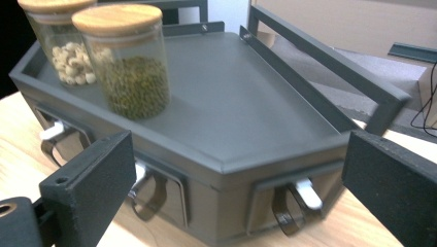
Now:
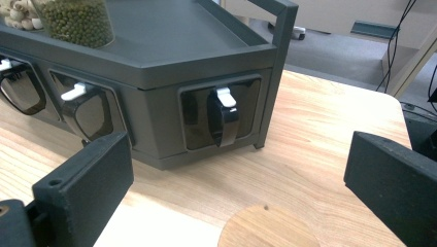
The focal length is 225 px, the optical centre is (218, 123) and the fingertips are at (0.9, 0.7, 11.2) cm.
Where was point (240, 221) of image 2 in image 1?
out of view
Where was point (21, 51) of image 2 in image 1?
[74, 116]
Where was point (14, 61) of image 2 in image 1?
[66, 125]
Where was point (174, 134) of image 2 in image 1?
[238, 222]
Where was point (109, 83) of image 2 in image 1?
[174, 172]
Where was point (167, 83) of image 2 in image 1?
[243, 181]
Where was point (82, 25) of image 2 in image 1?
[144, 95]
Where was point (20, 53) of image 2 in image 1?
[72, 117]
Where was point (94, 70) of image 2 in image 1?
[158, 154]
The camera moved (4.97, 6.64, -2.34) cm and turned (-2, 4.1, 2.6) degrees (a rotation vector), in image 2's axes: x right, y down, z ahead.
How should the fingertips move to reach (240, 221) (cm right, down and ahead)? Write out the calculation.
In image 1: out of view, so can't triangulate
Depth by eye ≈ 14.8 cm
Right of the camera = (x − centre x) × depth ÷ focal length = (240 − 218) × 14.8 ÷ 225 = 1.4 cm
Down from the camera = (y − centre y) × depth ÷ focal length = (221 − 123) × 14.8 ÷ 225 = 6.4 cm
Offset = (right, down, depth) − fingertips = (1.4, 6.4, 14.8) − (0.9, 0.7, 11.2) = (0.5, 5.7, 3.6) cm
Between the fingers? no
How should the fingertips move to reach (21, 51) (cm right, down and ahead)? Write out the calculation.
In image 1: (74, 116)
Lens distortion: small
With the camera's turn undone = (74, 116) rotated by (2, -4.1, -2.6) degrees = (50, 115)
Disparity in y = 115 − 51 = 64 px
Pixels from centre = 115 − 123 = -8 px
Depth = (focal length × move down − pixels from centre × move ahead) ÷ disparity = (225 × 6.64 − (-8) × (-2.34)) ÷ 64 = (1494 − 18.72) ÷ 64 = 1475.28 ÷ 64 = 23.1 cm
Right of the camera ≈ -20.5 cm
Down from the camera ≈ -7.4 cm
Offset = (right, down, depth) − fingertips = (-20.5, -7.4, 23.1) − (0.9, 0.7, 11.2) = (-21.4, -8.1, 11.9) cm
Between the fingers? no
